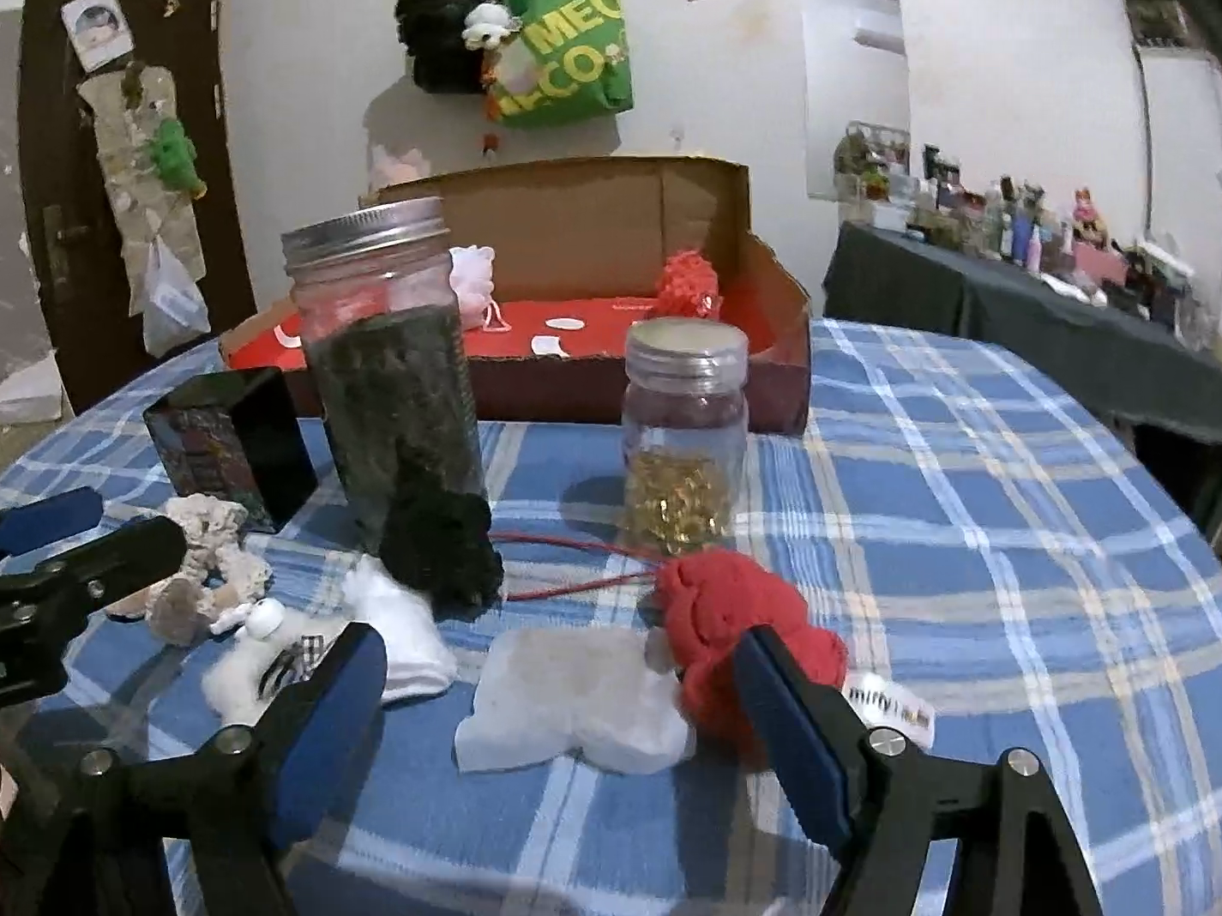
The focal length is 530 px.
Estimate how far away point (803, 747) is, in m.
0.074
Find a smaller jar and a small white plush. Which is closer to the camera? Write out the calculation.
Smaller jar: pixel (687, 367), depth ≈ 15.1 cm
Small white plush: pixel (477, 38), depth ≈ 82.6 cm
Comparison: 15.1 < 82.6
Answer: smaller jar
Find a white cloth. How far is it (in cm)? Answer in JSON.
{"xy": [553, 692], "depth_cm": 13.5}
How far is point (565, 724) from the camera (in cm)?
12.5
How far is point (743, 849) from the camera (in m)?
0.098
